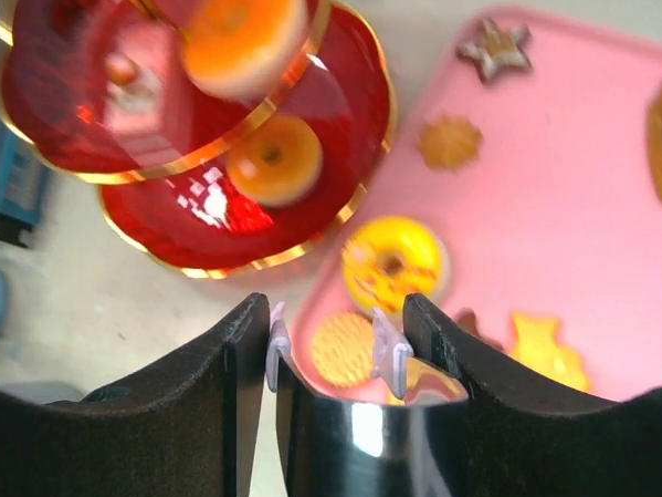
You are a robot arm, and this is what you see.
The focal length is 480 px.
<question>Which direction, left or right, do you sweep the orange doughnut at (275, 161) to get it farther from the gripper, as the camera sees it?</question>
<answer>left</answer>
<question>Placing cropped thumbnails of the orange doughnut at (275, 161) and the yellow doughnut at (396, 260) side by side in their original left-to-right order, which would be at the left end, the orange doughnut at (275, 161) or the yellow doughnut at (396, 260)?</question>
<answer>the orange doughnut</answer>
